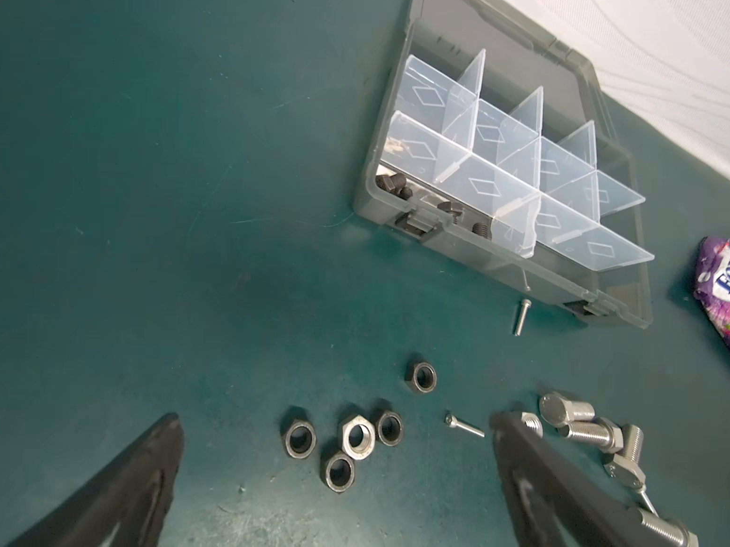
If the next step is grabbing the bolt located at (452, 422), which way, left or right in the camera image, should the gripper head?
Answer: right
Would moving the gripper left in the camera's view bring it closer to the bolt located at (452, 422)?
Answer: no
